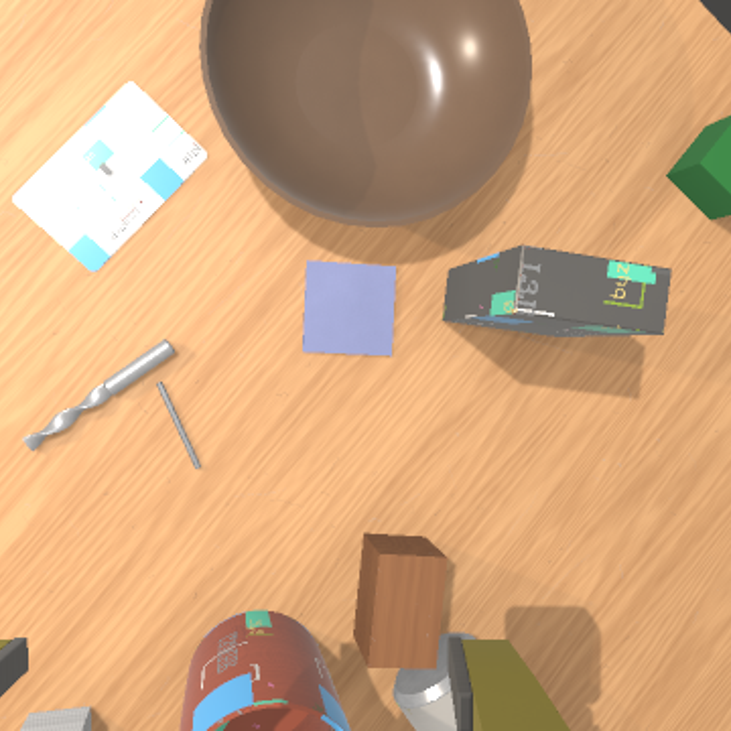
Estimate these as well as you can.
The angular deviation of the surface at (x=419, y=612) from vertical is 90°.
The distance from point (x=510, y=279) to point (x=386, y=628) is 7 in.
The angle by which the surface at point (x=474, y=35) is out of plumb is 42°.
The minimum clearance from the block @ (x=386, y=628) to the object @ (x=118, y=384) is 6 in.
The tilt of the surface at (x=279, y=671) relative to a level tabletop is 90°.
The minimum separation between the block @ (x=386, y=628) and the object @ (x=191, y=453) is 4 in.
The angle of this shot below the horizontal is 80°.
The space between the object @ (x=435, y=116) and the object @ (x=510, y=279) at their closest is 1 in.
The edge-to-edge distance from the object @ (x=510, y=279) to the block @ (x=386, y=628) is 5 in.
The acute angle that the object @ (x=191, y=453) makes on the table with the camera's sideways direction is 66°.
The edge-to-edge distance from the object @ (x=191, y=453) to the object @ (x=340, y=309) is 3 in.
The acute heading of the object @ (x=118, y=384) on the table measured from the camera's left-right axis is 36°.
